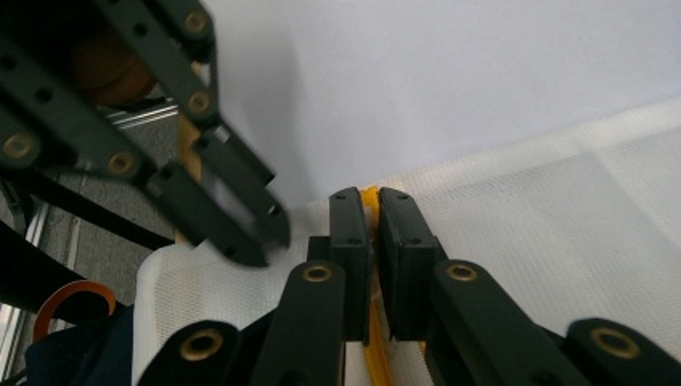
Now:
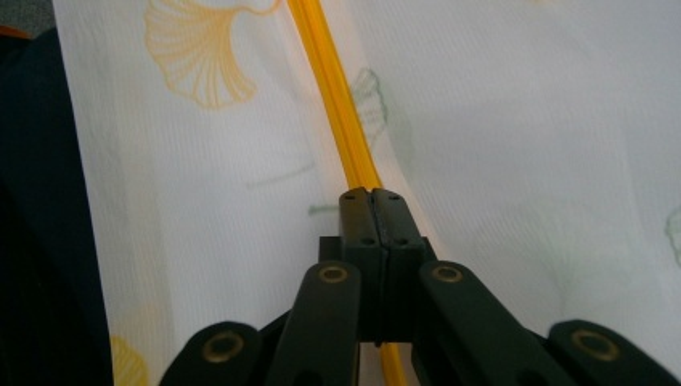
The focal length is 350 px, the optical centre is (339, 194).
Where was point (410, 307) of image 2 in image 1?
on the gripper
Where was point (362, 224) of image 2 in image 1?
on the gripper
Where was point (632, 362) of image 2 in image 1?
on the gripper
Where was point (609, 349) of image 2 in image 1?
on the gripper
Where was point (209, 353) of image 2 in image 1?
on the gripper
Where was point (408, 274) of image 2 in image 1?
on the gripper
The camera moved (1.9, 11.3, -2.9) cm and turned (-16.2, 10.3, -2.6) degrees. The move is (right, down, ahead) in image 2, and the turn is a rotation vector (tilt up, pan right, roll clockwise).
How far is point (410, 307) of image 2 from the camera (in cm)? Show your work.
Match in image 1: it moves with the camera, so can't triangulate
Depth ≈ 7.8 cm
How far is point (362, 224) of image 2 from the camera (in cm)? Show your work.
Match in image 1: it moves with the camera, so can't triangulate
Depth ≈ 8.3 cm
